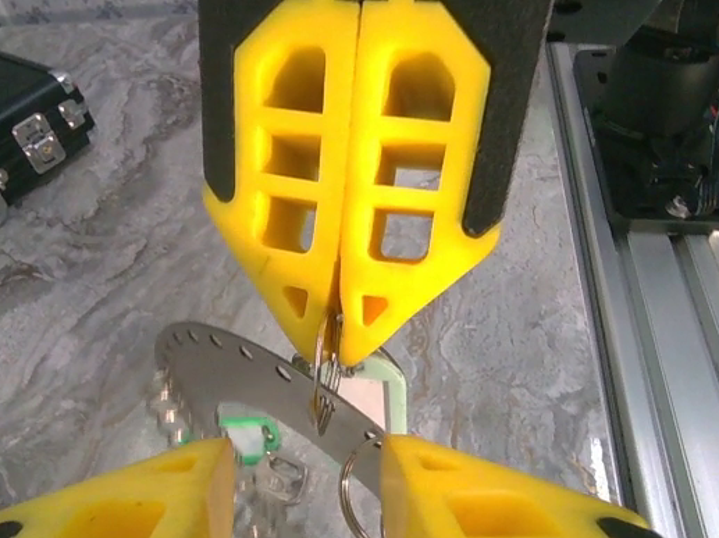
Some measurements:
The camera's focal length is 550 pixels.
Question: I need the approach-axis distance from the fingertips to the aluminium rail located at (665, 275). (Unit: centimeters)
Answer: 19.6 centimeters more.

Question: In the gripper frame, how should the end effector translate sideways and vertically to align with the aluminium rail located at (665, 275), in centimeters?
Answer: It's 19.8 centimeters right and 6.2 centimeters down in the gripper's frame.

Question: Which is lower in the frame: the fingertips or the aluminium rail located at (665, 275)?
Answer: The fingertips are lower in the frame.

